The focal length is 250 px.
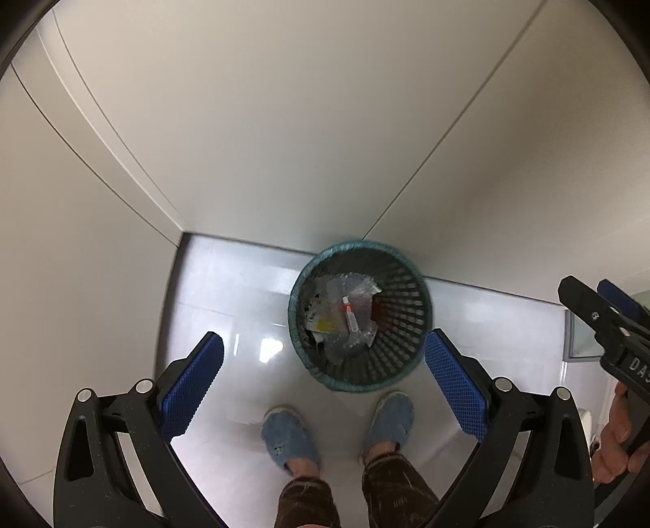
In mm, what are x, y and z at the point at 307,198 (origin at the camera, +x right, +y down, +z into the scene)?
(-22, -99, 352)

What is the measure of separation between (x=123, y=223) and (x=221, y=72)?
1.105 feet

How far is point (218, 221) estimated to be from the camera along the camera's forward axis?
1.594 feet

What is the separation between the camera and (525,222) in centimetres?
27.3

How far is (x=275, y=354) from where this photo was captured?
642mm

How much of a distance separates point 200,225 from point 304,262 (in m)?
0.30

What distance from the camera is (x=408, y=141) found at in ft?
0.68

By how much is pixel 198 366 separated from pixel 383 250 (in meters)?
0.42

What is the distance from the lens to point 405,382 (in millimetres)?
662

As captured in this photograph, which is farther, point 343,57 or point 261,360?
point 261,360

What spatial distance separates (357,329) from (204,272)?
0.45 metres

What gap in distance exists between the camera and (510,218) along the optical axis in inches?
10.94

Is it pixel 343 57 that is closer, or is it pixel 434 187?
pixel 343 57

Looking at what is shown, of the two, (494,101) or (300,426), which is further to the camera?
(300,426)

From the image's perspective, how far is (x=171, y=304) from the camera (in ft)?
2.07

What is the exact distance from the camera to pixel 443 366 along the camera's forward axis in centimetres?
8.8

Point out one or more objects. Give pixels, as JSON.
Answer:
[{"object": "teal mesh trash basket", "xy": [406, 358]}, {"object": "red band", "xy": [347, 306]}]

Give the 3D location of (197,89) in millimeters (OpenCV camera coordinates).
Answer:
(-116, -164, 167)
